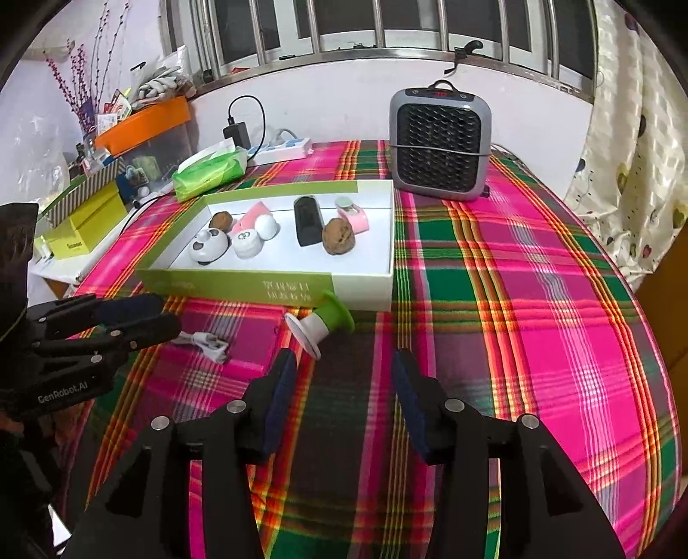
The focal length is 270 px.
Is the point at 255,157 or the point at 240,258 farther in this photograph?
the point at 255,157

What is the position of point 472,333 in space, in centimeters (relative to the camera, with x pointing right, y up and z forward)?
(8.9, -3.0, 16.3)

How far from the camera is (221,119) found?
0.542m

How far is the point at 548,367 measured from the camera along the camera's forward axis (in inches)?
5.24

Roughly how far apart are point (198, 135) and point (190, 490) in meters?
0.797

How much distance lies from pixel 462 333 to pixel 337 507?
0.435 ft

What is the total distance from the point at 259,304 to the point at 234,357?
4.9 cm

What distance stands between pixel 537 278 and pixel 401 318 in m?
0.136

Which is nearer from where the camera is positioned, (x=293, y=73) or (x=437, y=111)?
(x=437, y=111)

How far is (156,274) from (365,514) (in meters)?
0.240

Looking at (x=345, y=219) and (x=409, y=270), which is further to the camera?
(x=345, y=219)

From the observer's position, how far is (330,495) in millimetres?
104

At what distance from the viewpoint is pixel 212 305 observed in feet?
0.676

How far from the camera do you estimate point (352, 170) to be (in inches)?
14.93

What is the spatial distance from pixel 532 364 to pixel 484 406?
0.159 feet

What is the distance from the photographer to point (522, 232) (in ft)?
0.776

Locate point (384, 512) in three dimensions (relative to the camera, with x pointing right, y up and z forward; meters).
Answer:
(0.021, -0.111, 0.095)

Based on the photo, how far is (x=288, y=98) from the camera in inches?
19.36

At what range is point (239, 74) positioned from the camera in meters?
0.455

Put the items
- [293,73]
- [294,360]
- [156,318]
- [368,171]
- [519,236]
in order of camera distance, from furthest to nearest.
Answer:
[293,73], [368,171], [519,236], [156,318], [294,360]

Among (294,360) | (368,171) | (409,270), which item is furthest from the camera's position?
(368,171)

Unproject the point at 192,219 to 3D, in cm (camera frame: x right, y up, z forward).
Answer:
(-18.5, 8.6, 28.4)

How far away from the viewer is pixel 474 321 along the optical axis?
16.9cm
